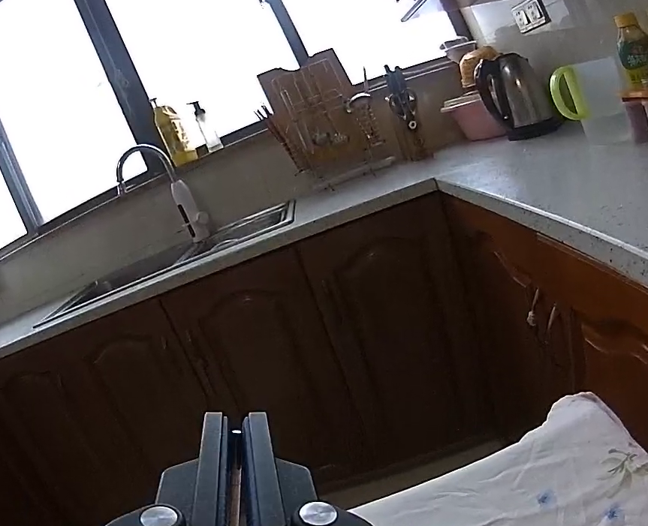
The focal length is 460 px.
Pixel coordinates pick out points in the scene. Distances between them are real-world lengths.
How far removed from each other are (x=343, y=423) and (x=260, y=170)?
800 mm

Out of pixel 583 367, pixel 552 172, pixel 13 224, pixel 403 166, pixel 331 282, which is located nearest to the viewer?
pixel 583 367

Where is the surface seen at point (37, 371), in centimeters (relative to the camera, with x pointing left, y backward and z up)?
(72.5, -99.4, -27.2)

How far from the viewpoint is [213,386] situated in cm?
101.3

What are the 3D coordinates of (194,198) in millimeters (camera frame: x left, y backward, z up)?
(401, -1409, 208)

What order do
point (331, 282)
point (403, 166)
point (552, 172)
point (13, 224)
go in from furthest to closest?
point (13, 224), point (403, 166), point (331, 282), point (552, 172)

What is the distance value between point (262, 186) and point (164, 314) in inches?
23.67

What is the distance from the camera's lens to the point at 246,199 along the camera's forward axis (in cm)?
143.3

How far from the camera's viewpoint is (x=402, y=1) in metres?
1.272

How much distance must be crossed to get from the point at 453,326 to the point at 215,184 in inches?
33.33

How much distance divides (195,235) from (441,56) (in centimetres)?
102.0

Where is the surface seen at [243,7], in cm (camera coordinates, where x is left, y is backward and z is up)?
(23.1, -139.7, 88.1)

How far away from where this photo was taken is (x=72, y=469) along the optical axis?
1.077 meters

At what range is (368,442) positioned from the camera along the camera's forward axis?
1072 mm

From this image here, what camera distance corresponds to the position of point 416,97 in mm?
1218

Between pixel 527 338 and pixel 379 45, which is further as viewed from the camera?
pixel 379 45

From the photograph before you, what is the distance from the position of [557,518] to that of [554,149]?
72.8 centimetres

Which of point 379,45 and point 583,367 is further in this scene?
point 379,45

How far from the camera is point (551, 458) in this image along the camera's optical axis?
11.21 inches

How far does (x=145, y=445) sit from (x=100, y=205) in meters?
0.836

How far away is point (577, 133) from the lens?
2.840ft

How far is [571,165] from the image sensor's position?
646 mm

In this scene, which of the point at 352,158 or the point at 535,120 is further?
the point at 352,158
